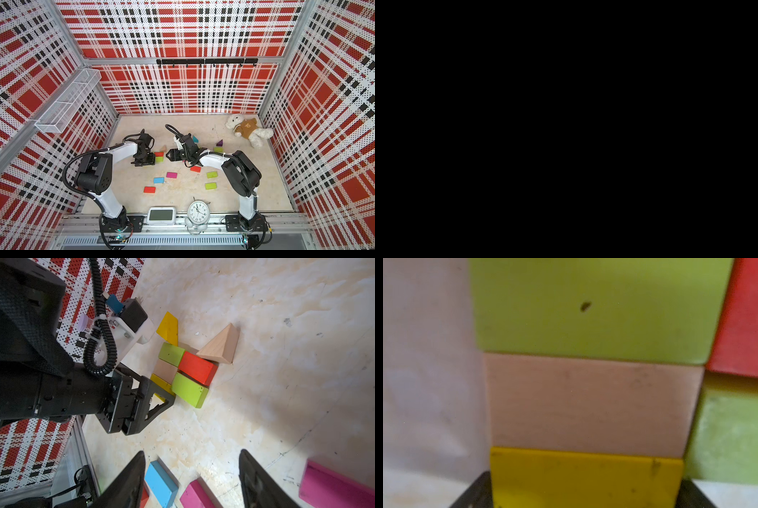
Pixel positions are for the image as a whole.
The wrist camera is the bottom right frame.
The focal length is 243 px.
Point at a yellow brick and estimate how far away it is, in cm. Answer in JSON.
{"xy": [586, 493], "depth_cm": 7.8}
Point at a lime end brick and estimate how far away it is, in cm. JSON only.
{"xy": [597, 292], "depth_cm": 5.7}
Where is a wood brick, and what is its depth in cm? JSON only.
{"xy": [590, 404], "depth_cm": 6.8}
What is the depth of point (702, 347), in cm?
6.1
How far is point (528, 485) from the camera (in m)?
0.08
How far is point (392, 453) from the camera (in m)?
0.09
